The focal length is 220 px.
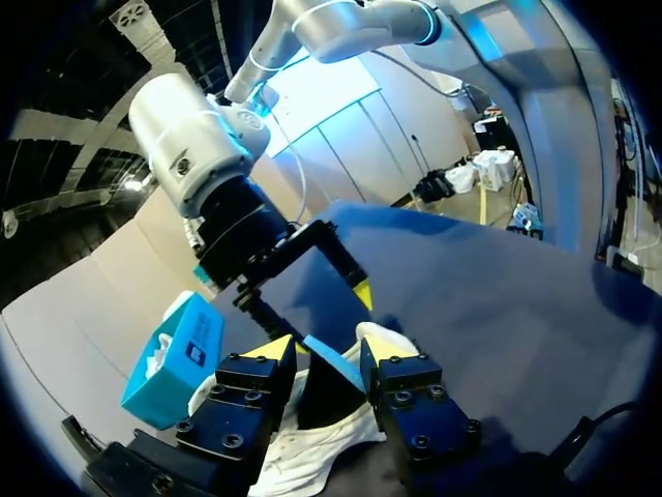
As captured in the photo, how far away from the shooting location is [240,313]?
63.9cm

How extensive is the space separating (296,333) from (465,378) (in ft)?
0.655

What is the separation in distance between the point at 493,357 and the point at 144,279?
2808mm

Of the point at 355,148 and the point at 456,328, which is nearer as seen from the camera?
the point at 456,328

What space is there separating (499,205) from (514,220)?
85.3cm

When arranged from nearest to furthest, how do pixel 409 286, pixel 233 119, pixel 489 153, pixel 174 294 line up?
1. pixel 233 119
2. pixel 409 286
3. pixel 489 153
4. pixel 174 294

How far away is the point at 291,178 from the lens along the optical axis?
204.9cm

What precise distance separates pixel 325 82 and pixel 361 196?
1.252 m

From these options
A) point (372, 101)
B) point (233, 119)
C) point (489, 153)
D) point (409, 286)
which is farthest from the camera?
point (372, 101)

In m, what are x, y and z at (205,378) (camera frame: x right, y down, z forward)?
(-0.282, 0.284, 0.379)

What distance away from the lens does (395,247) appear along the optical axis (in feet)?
1.476

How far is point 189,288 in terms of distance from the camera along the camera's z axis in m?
2.355

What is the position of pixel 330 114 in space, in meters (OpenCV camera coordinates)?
(0.008, -1.012, 1.366)

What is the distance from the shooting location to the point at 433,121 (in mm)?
1996

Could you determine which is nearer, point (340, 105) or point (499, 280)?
point (499, 280)

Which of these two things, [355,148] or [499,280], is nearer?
[499,280]

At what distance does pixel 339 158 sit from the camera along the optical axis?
80.57 inches

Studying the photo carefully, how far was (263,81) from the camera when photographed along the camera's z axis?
17.12 inches

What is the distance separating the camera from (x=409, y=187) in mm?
2250

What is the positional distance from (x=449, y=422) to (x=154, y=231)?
2950mm

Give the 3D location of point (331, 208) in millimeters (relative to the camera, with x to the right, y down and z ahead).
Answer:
(10, -201, 971)

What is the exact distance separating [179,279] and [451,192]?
129.84 inches

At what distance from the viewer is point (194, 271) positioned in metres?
1.623
